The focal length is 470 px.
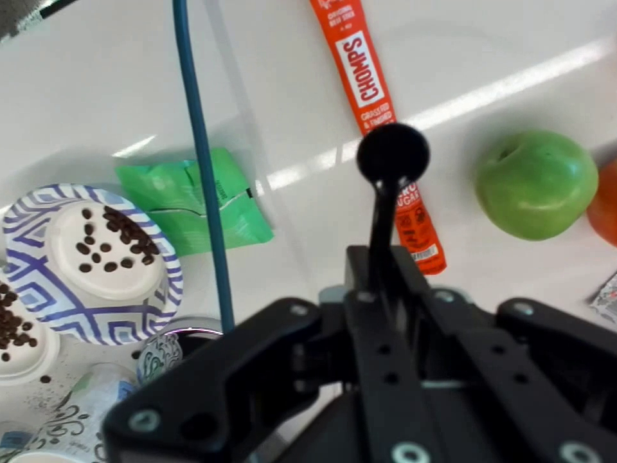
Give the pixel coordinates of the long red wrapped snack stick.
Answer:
(364,83)

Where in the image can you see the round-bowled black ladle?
(393, 155)

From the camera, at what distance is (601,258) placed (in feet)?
1.278

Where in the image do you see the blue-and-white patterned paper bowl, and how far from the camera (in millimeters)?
(68, 312), 404 millimeters

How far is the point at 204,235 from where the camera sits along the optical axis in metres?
0.369

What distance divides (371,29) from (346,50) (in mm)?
23

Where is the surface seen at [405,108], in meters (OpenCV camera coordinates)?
(0.069, -0.087, 0.339)

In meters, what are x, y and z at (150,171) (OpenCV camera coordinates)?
(-0.119, -0.045, 0.349)

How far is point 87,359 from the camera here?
45.8 cm

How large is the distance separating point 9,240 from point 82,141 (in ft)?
0.314

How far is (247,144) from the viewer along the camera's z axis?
35.3cm

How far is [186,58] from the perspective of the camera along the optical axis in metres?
0.281

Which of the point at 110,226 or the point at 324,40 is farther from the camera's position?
the point at 110,226

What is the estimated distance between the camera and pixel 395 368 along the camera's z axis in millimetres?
93

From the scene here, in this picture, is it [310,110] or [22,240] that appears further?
[22,240]

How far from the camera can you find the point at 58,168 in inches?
14.44

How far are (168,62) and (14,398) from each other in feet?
1.304

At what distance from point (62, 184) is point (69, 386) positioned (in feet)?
0.815

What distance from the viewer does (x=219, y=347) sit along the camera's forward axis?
105mm

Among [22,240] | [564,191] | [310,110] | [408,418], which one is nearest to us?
[408,418]
